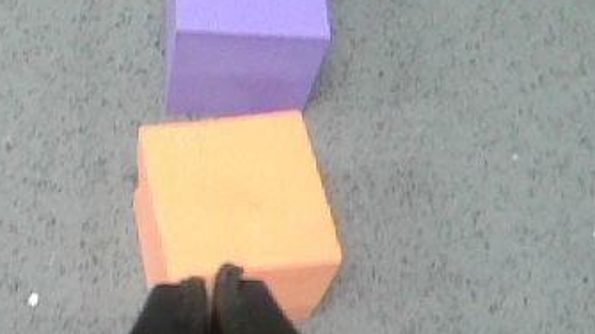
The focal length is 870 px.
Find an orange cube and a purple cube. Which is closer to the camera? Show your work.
Orange cube: at (235, 205), depth ≈ 29.2 cm
Purple cube: at (245, 9), depth ≈ 33.9 cm
Comparison: 29.2 < 33.9
Closer to the camera: orange cube
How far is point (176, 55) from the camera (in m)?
0.347
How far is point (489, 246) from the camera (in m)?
0.365
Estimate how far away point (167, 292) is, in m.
0.116
